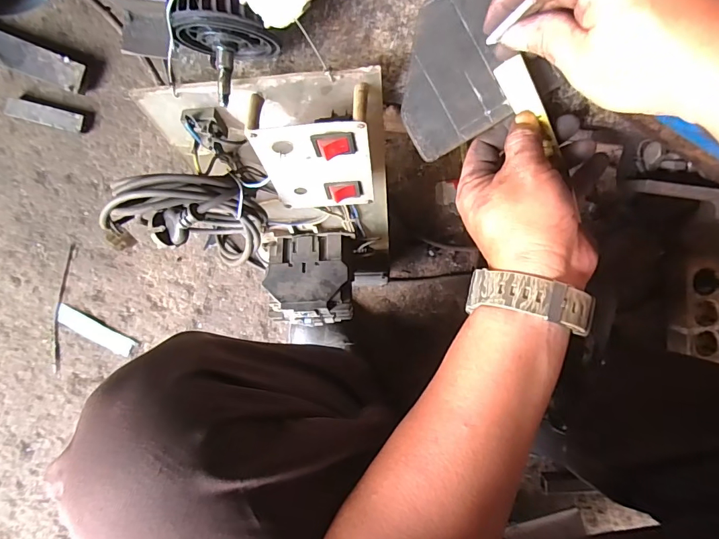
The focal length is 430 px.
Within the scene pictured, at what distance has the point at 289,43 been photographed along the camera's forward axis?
326mm

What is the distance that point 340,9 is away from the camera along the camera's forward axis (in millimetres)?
321

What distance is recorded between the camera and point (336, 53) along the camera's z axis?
0.326 metres

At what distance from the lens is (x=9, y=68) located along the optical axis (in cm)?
60.8

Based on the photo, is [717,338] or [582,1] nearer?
[582,1]

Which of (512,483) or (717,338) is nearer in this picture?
(512,483)

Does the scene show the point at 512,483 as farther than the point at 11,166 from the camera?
No

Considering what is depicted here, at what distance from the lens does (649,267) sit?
2.077 feet

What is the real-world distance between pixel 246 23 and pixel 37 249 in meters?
0.612

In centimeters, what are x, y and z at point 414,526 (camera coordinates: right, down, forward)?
(3.0, 14.4, 24.5)

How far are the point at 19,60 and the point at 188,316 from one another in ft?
1.493

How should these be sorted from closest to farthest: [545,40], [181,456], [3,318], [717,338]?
[181,456], [545,40], [717,338], [3,318]

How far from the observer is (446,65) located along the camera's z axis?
0.314 meters

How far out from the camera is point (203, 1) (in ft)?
0.824

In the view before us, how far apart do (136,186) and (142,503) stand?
0.793 feet

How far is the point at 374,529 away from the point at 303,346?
0.222 m

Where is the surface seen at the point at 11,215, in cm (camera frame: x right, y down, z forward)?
(-55.8, -8.7, 65.5)

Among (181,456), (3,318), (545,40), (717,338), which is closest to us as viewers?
(181,456)

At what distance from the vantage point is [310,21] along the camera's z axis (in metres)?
0.324

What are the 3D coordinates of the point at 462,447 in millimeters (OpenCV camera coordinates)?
(59, 102, 251)

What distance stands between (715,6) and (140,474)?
336mm

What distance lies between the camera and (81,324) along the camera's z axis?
683 millimetres

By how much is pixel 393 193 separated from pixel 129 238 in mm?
372
